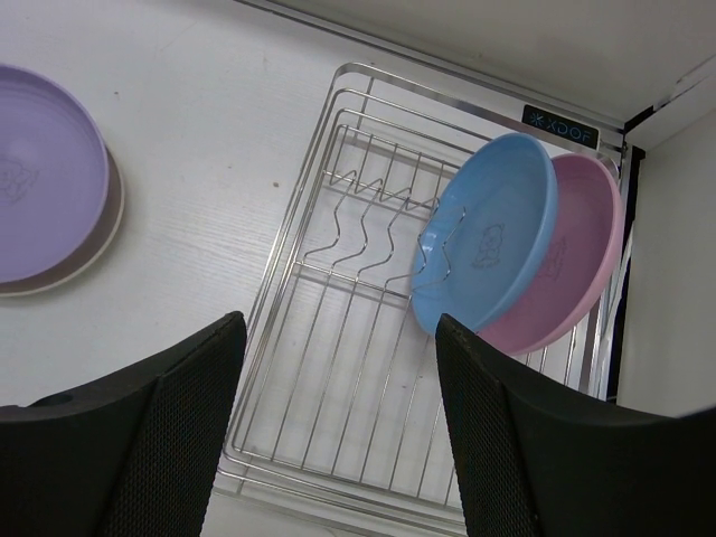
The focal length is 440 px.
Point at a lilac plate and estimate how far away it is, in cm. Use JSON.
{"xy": [53, 156], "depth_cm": 45.8}
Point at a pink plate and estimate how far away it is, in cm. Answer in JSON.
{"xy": [571, 280], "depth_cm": 36.8}
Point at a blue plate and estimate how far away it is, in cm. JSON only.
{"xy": [486, 237], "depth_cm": 41.4}
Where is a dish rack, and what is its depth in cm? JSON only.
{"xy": [337, 441], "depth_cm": 45.3}
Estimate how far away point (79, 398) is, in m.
0.08
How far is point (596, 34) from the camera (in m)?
0.49
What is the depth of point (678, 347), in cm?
49.2
